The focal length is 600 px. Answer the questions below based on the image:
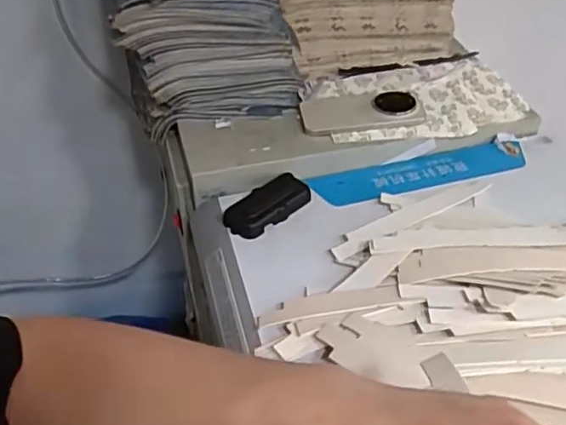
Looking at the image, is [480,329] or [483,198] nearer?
[480,329]

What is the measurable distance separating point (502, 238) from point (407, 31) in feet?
1.21

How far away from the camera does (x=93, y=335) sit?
0.36m

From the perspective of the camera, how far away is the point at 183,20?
0.71m

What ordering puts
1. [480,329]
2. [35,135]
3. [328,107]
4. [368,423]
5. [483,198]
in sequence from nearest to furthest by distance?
[368,423] < [480,329] < [483,198] < [328,107] < [35,135]

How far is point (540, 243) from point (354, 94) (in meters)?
0.34

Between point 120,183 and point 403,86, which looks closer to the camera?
point 403,86

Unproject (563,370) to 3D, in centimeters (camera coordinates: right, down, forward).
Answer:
(24.8, 13.9, 52.3)

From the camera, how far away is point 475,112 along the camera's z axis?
0.80m

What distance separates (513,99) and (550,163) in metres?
0.12

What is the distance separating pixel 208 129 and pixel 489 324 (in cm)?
41.2

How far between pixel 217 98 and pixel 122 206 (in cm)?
52.7

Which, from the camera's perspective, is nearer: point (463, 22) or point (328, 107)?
point (328, 107)

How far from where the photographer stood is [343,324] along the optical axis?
56.9 cm

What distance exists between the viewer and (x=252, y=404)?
308mm

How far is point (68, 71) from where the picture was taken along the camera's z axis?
39.78 inches

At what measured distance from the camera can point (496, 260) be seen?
24.18 inches

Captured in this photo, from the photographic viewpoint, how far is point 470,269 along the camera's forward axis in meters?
0.60

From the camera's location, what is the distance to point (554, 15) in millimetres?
1223

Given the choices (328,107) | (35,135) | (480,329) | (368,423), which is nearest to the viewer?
(368,423)

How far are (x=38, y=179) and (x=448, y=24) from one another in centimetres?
84.2

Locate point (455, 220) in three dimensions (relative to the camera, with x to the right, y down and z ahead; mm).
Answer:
(199, 9, 686)

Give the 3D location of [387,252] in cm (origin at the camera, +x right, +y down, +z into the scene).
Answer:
(11.0, 4.2, 62.7)
